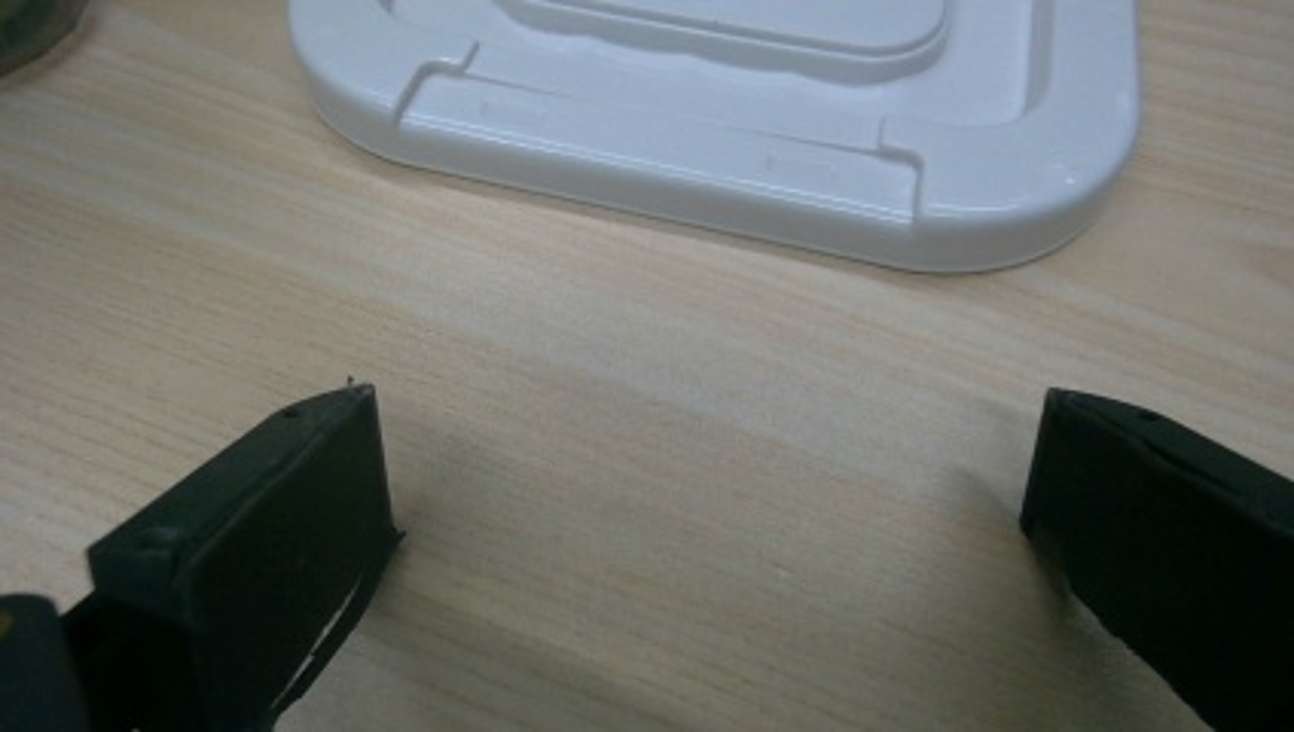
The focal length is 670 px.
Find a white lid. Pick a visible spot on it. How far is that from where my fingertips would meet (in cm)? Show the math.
Where the fingertips would meet: pixel (698, 404), depth ≈ 11.2 cm
White lid: pixel (733, 105), depth ≈ 12.8 cm
Forward = object depth − fingertip depth = 12.8 − 11.2 = 1.6 cm
Right of the fingertips ≈ 0.8 cm
Down from the fingertips ≈ -5.7 cm
Distance = √(forward² + right² + down²) = √(1.6² + 0.8² + (-5.7)²) = 6.0 cm
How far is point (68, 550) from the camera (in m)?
0.10
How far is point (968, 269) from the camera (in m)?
0.12
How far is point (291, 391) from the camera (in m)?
0.11
